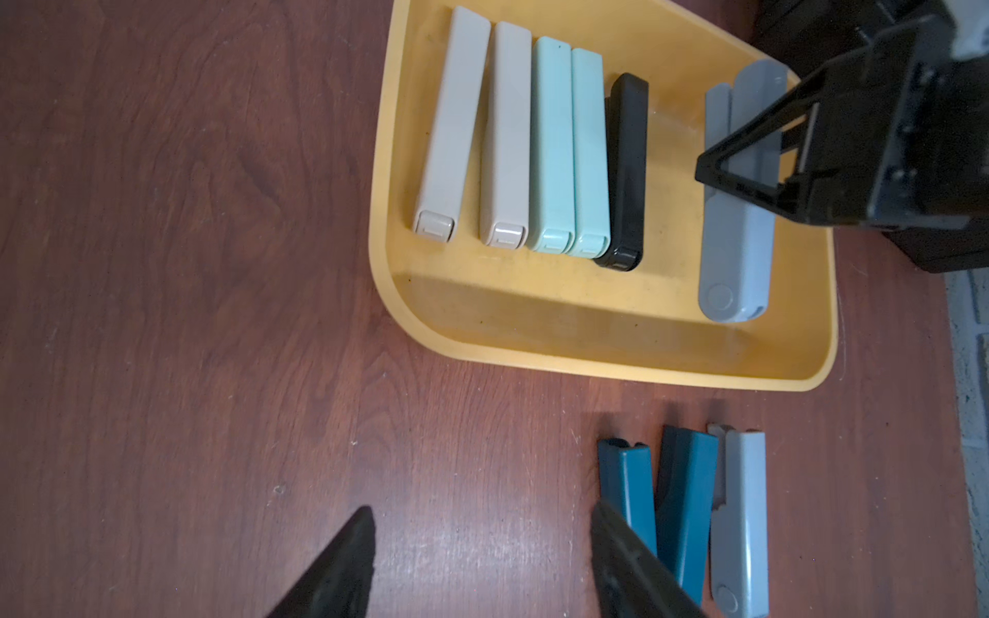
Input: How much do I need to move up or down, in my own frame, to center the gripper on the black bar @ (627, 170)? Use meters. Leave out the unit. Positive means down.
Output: -0.060
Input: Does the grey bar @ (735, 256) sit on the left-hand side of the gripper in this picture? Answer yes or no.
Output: no
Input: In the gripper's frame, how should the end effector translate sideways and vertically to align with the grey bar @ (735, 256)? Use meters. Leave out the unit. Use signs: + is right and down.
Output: [0.151, -0.021]
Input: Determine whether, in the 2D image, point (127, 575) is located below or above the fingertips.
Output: below
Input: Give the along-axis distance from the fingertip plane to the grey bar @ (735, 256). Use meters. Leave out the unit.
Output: 0.140
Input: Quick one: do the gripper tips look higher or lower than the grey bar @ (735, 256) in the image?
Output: lower
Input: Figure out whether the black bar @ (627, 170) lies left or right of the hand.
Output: right
